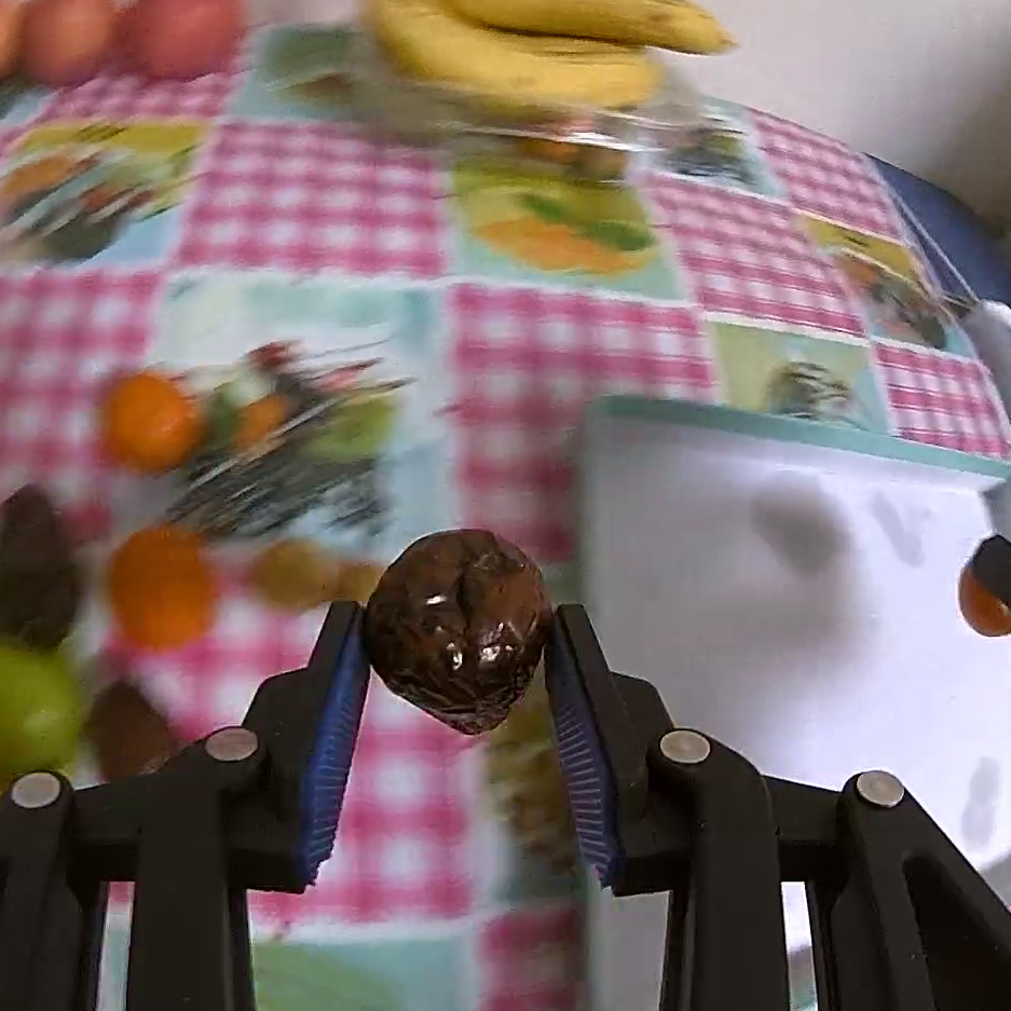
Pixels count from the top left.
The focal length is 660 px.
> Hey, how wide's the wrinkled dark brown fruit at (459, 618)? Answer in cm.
3.0 centimetres
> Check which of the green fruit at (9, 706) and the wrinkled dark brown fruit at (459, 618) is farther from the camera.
The green fruit
